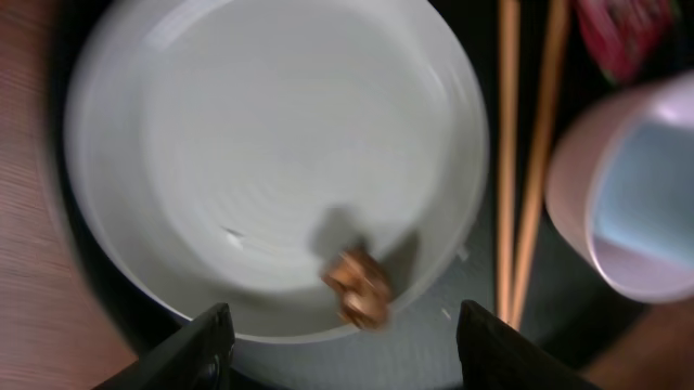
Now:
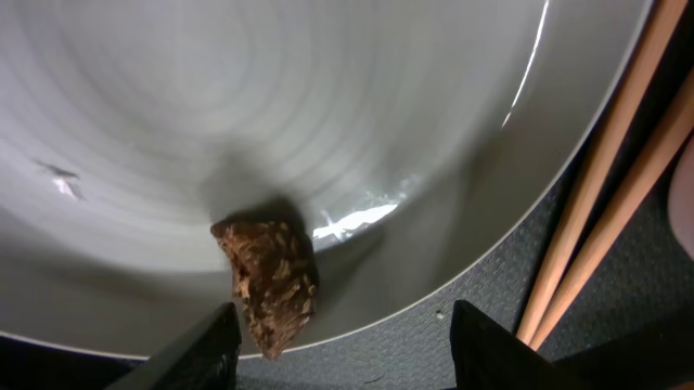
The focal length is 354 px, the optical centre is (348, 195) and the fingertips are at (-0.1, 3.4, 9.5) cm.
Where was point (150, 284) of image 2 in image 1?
[279, 300]
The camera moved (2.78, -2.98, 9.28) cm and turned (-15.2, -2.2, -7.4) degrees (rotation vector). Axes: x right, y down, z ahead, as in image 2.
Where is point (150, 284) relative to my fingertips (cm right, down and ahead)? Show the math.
Match in image 1: (279, 300)
Lens distortion: small
Corrected for the turn = (279, 300) rotated by (15.2, 2.2, 7.4) degrees = (289, 195)
Parallax in x = 289 - 150 = 139 px
Pixels from centre = 289 - 348 = -59 px
Depth = (focal length * move right - pixels from centre * move ahead) / parallax = (354 * 2.78 - (-59) * 9.28) / 139 = (984.12 - (-547.52)) / 139 = 1531.64 / 139 = 11.0 cm
Right of the camera = (x - centre x) * depth / focal length = (150 - 348) * 11.0 / 354 = -6.2 cm
Down from the camera = (y - centre y) * depth / focal length = (284 - 195) * 11.0 / 354 = 2.8 cm
Offset = (right, down, depth) - fingertips = (-6.2, 2.8, 11.0) - (-0.1, 3.4, 9.5) = (-6.1, -0.6, 1.5) cm
Between the fingers? no
